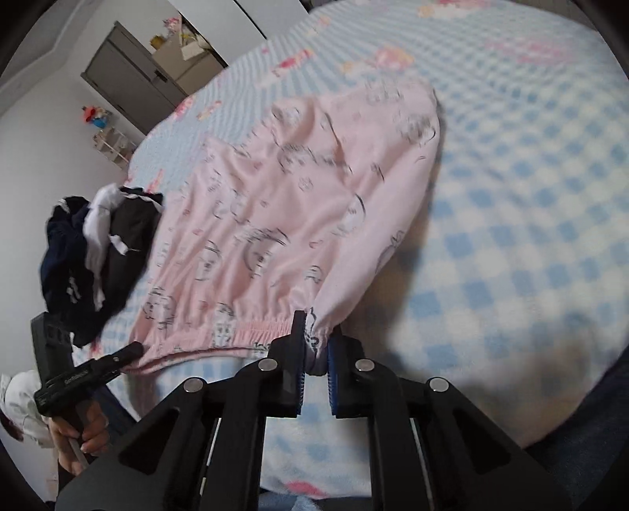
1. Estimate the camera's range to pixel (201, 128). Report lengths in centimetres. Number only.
61.9
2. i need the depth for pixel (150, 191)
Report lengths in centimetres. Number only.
60.6
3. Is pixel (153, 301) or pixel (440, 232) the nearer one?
pixel (440, 232)
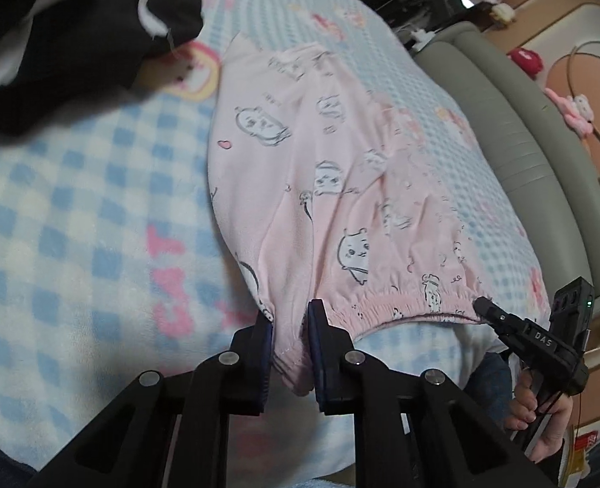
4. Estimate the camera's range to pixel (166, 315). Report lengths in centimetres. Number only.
11.1
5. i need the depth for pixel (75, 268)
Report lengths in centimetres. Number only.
8.6
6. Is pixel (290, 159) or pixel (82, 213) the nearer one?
pixel (82, 213)
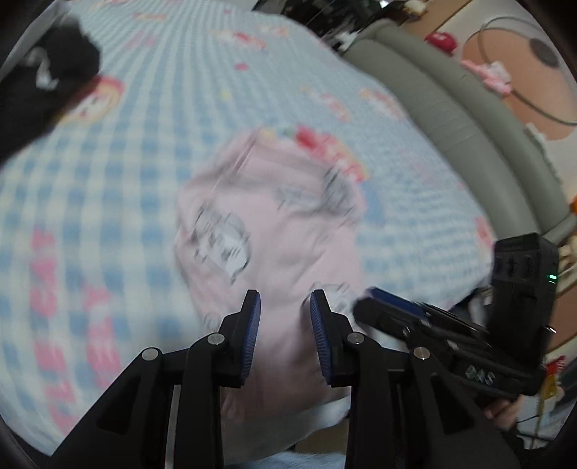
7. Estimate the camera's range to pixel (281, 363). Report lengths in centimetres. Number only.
11.2
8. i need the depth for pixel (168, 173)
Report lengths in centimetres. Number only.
15.3
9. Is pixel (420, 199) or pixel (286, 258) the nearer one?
pixel (286, 258)
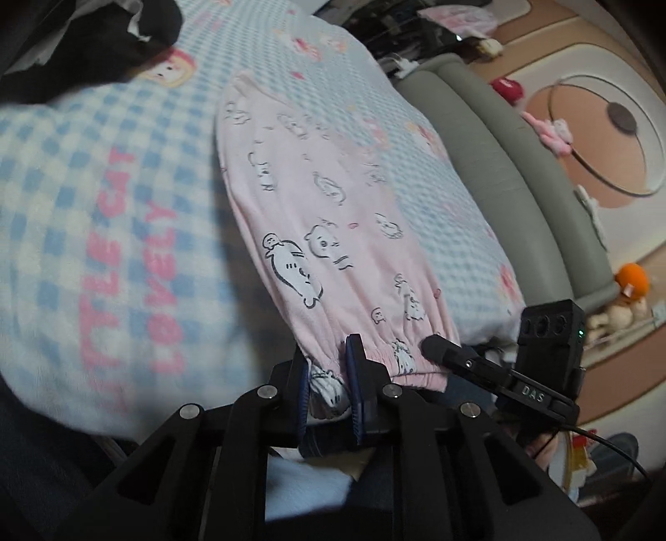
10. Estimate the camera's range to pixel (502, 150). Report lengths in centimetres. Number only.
80.9
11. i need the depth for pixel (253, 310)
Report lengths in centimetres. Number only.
16.3
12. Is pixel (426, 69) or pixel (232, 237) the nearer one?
pixel (232, 237)
